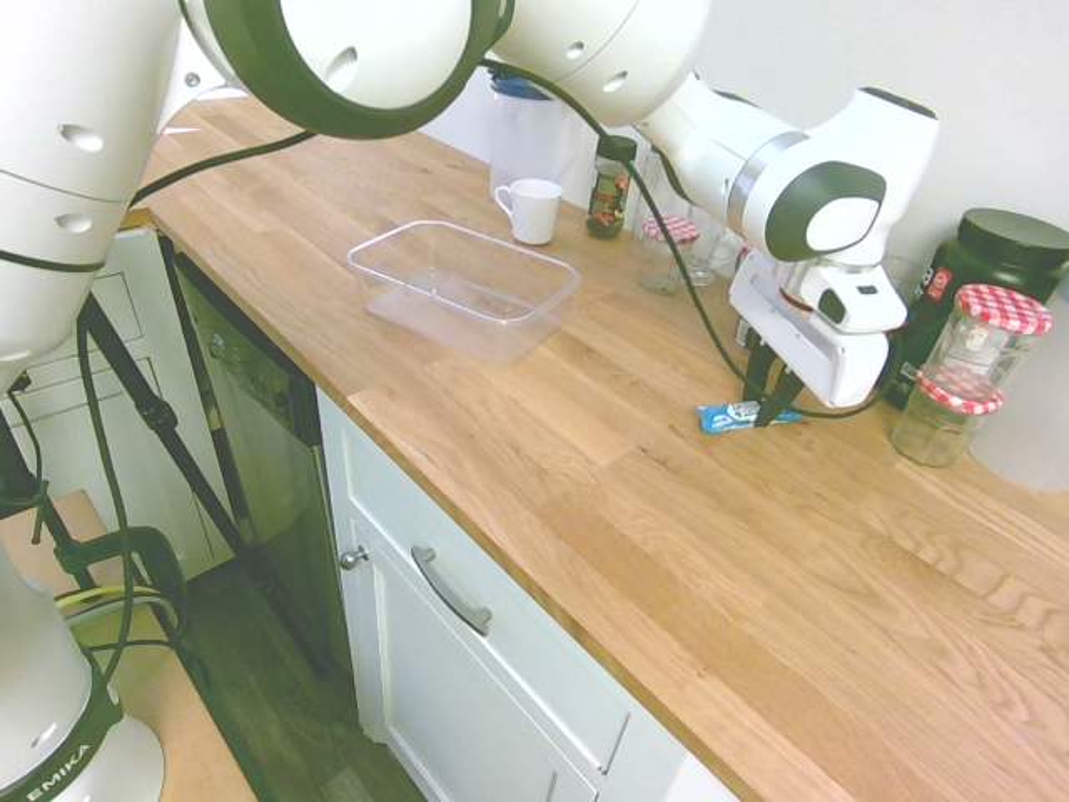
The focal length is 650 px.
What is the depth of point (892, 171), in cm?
51.2
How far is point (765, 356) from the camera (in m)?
0.705
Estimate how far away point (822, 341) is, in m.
0.612
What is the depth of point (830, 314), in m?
0.576
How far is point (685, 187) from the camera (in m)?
0.578
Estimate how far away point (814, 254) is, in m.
0.511
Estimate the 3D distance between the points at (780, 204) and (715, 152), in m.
0.083
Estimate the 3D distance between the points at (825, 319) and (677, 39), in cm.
33.8
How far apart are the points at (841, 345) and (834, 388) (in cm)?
4.4
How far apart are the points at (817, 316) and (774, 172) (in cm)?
16.1
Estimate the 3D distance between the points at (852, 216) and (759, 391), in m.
0.276
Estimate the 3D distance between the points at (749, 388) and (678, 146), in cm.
29.9
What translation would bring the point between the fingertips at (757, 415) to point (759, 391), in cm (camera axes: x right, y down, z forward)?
0.2, -2.7, 0.0
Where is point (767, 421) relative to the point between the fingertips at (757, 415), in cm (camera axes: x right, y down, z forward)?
0.0, 0.7, -3.3
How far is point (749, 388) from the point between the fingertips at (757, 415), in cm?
3.4
